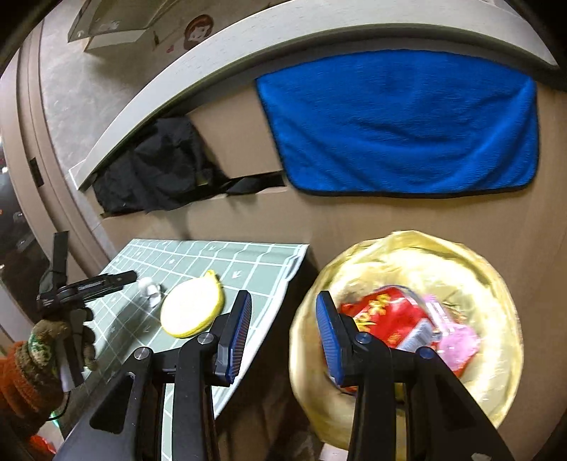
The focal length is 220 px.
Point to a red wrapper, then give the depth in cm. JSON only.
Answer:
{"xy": [385, 316], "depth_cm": 17.4}

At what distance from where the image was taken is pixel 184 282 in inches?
12.67

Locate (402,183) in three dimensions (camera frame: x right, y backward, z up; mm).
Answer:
(138, -217, 65)

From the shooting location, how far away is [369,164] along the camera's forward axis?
0.721 feet

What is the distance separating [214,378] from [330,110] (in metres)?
0.245

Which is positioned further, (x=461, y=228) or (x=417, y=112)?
(x=461, y=228)

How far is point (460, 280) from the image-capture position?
0.630ft

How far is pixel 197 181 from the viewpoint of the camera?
1.145ft

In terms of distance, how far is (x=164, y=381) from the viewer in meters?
0.064

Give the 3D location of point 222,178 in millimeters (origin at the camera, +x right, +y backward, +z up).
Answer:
(-94, -321, 96)

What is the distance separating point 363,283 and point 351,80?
231 millimetres

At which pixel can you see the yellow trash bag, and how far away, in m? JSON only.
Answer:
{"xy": [425, 262], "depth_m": 0.226}

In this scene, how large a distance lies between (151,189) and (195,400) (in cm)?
45.3

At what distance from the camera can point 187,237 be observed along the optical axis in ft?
1.570

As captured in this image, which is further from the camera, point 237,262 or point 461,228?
point 237,262

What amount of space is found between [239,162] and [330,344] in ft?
0.926

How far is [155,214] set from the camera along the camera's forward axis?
482 millimetres

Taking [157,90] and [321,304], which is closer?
[321,304]

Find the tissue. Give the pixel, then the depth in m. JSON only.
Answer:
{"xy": [150, 289], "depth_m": 0.328}

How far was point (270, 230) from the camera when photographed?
0.358 meters

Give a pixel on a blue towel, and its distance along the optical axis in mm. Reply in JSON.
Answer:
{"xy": [401, 125], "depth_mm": 179}
